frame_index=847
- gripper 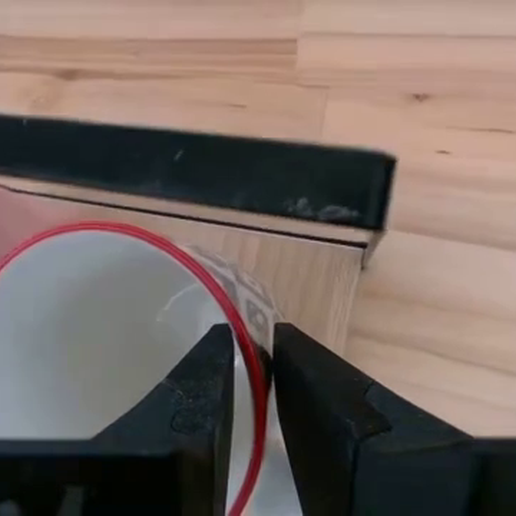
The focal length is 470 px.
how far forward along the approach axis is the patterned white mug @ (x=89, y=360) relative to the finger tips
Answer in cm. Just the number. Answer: 3.1
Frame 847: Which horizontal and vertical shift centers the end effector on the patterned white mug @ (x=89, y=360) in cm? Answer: left: 5.0; down: 2.5
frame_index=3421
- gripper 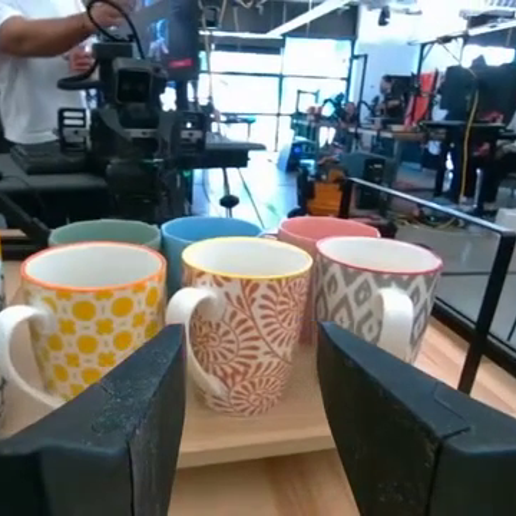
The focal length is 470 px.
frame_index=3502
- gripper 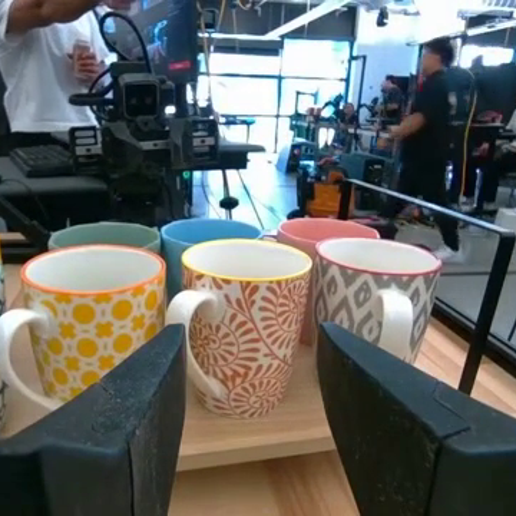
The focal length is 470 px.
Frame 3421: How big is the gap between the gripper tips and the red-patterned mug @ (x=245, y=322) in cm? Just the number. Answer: 18.1
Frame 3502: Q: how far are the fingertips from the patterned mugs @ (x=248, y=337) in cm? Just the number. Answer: 18.6
